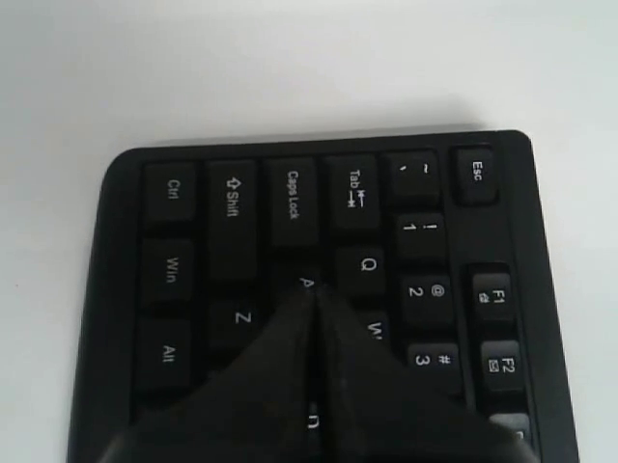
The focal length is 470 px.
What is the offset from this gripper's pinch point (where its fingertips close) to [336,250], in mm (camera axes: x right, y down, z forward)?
(7, -22, 21)

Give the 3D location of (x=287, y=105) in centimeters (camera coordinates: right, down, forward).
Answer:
(-0.8, -3.9, 17.2)

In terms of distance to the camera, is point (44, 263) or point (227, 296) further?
point (44, 263)

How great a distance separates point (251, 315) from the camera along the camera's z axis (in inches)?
5.40

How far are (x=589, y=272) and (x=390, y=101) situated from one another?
0.089 meters

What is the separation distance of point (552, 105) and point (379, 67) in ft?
0.208

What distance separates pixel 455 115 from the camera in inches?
6.76

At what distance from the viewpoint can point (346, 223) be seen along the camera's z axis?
142mm

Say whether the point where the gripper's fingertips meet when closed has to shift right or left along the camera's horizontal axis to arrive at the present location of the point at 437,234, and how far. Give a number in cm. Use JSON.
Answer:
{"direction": "right", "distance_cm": 3.7}

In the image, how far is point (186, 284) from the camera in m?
0.139

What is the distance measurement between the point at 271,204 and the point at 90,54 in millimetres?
94

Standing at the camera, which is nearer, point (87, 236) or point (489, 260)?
point (489, 260)

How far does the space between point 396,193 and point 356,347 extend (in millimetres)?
69

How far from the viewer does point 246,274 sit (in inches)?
5.48

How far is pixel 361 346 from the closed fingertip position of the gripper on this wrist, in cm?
3.8

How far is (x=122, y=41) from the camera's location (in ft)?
0.579

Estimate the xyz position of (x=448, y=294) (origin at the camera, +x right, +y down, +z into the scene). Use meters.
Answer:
(0.040, 0.024, 0.137)

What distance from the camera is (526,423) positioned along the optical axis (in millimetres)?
129

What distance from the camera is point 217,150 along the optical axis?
0.153m

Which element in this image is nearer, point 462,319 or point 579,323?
point 462,319

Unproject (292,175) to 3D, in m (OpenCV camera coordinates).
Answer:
(-0.005, -0.011, 0.146)

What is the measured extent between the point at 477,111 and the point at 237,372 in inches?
5.32

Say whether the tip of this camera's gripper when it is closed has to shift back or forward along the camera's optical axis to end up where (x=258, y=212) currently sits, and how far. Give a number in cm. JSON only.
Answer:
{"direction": "forward", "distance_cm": 2.3}

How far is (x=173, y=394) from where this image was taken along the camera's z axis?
13.3cm
